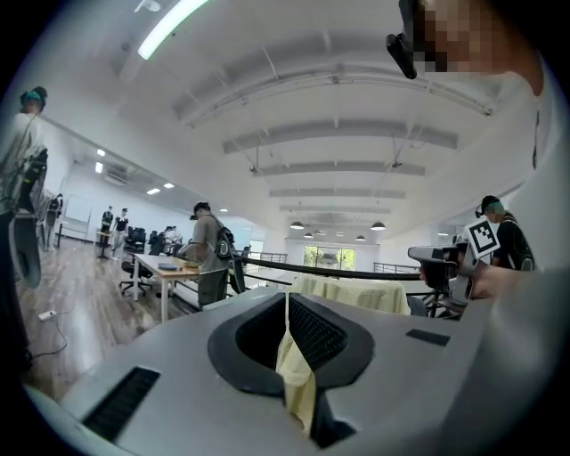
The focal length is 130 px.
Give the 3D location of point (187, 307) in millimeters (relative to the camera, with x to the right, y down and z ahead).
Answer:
(-1566, 1272, 1656)

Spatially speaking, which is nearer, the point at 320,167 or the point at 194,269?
the point at 194,269

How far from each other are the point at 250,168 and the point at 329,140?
2019 millimetres

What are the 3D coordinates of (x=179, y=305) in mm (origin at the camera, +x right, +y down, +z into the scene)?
(-1731, 1257, 1655)

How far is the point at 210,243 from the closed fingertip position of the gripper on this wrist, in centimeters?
148.9

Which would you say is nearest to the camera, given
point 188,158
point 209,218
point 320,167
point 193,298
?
point 209,218

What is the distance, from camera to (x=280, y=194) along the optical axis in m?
5.70

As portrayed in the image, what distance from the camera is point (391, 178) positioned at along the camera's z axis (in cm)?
358.0

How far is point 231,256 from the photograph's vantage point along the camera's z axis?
55.04 inches

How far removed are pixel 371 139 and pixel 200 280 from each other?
4102 millimetres

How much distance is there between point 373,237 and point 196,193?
801.5 cm

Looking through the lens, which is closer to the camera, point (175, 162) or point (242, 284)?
point (242, 284)

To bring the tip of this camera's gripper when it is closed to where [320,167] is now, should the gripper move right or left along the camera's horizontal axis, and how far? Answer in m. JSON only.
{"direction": "right", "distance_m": 1.012}

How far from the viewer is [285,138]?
2.68m

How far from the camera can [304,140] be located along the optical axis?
9.061 ft

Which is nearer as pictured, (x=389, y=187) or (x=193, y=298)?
(x=193, y=298)

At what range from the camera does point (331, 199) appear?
560.8 centimetres

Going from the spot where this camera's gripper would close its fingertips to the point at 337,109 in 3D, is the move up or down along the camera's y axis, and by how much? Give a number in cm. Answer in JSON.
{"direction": "up", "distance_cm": 222.7}

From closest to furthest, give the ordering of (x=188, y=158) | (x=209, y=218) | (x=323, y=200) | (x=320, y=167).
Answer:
(x=209, y=218) < (x=188, y=158) < (x=320, y=167) < (x=323, y=200)

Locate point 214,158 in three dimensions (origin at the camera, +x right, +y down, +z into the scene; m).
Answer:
(-1.858, -1.780, 2.990)

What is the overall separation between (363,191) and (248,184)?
436.2 centimetres

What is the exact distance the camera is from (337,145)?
2.97 m

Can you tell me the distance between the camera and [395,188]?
4.00 metres

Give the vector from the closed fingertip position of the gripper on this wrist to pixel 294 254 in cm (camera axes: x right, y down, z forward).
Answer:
(40.1, 139.5, 702.0)

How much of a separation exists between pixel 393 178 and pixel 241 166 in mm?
4926

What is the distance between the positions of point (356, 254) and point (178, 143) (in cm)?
814.1

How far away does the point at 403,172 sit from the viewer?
303.8 centimetres
